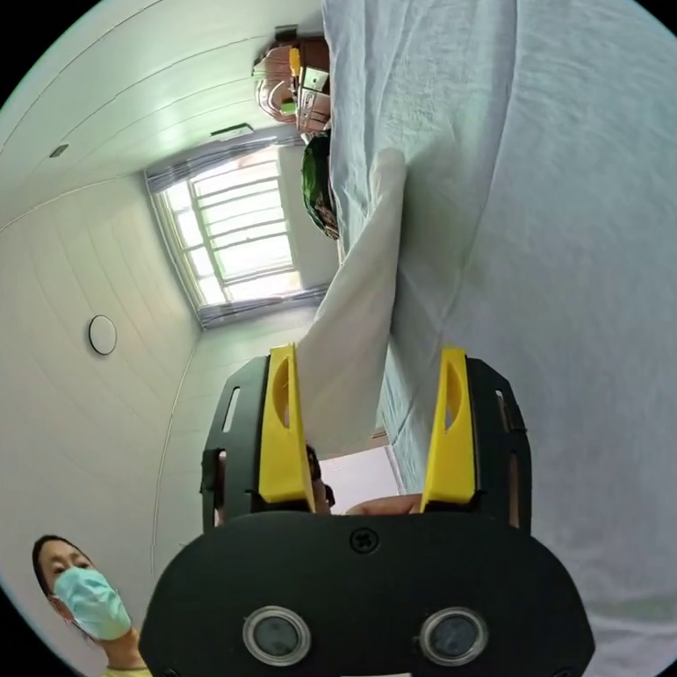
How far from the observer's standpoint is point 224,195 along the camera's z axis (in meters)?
3.220

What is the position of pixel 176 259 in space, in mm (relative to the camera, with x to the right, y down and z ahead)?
(-2772, -1351, 3599)

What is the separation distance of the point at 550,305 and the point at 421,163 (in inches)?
8.49

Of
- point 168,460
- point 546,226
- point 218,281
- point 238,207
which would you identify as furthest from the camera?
point 218,281

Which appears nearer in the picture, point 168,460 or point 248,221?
point 168,460

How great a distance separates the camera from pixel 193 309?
13.904 ft

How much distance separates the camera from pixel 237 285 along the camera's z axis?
4177mm

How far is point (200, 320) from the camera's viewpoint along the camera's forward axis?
4.378m

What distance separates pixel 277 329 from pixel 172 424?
2.218 meters

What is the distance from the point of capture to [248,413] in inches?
3.32

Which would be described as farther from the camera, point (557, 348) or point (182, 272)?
point (182, 272)

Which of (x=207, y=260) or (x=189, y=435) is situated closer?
(x=189, y=435)

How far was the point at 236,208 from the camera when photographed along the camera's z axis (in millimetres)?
3389

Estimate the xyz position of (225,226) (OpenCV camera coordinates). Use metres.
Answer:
(-1.835, -1.787, 3.525)

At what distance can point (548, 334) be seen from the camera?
4.73 inches

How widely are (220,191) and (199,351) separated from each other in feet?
8.696

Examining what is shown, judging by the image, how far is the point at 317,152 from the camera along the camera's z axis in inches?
54.75

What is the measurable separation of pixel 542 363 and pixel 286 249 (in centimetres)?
417.6

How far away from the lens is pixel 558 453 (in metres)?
0.112

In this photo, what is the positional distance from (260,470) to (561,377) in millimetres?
169

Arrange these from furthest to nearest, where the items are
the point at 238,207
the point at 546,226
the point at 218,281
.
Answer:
the point at 218,281 > the point at 238,207 > the point at 546,226

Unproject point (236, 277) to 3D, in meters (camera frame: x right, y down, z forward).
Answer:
(-1.797, -1.066, 4.095)
